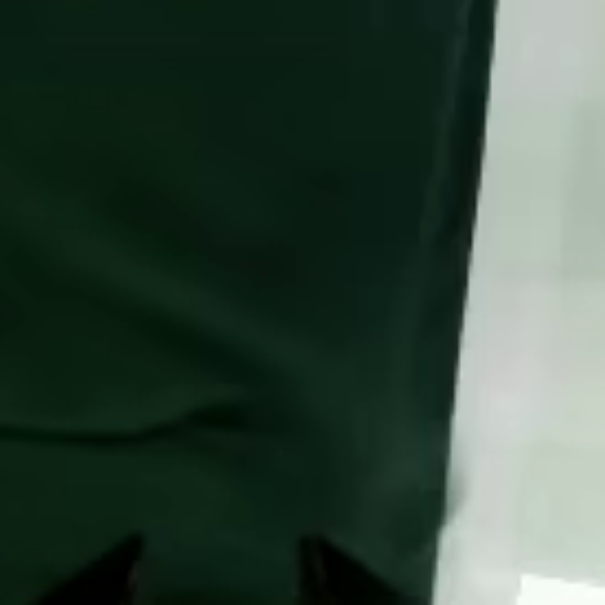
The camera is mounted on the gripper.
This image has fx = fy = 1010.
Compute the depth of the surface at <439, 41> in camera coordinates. 20.9 centimeters
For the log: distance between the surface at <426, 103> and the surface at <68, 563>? 15.4 centimeters
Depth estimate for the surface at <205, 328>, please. 23.2 centimeters
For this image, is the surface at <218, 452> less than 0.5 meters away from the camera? yes
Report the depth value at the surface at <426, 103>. 21.2 centimeters
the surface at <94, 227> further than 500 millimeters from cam no
